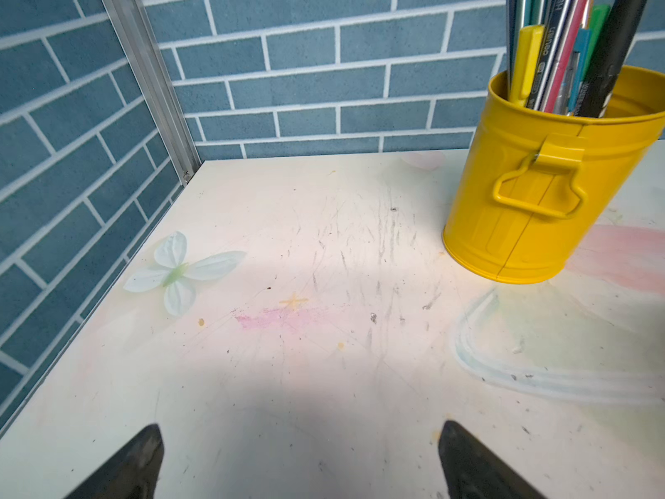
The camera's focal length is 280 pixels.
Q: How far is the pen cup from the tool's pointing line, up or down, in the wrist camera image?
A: Up by 6.4 centimeters.
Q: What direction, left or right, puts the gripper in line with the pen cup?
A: Right.
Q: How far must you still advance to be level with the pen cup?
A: 10.1 centimeters.
